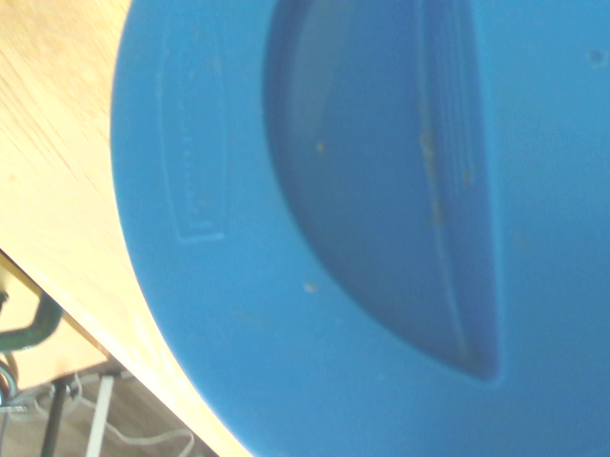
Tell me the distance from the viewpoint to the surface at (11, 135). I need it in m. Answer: 0.36 metres
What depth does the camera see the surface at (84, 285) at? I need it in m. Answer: 0.47 metres
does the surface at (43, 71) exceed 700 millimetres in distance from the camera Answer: No
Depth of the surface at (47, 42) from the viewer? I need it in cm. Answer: 32 centimetres
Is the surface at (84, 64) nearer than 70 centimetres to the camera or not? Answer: Yes
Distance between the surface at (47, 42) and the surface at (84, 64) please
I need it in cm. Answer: 2 centimetres
